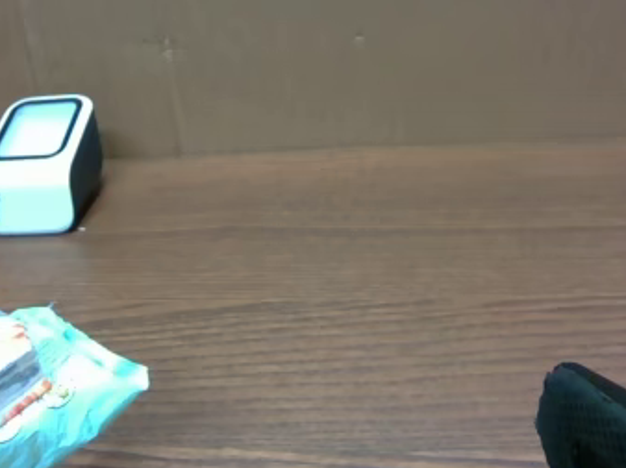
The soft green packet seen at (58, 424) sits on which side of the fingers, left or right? left
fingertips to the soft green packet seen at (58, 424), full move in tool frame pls 65 mm left / 85 mm down / 71 mm forward
